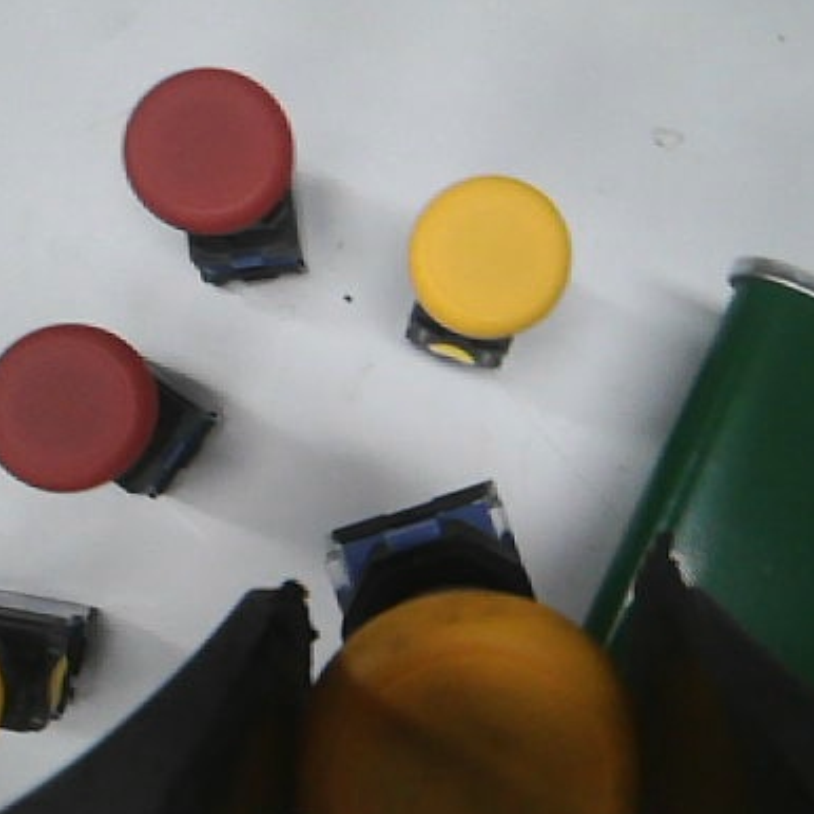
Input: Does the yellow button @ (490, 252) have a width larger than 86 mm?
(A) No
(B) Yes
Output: A
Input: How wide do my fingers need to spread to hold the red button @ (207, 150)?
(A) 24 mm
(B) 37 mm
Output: B
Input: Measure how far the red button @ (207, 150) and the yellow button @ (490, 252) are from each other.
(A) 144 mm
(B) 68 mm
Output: B
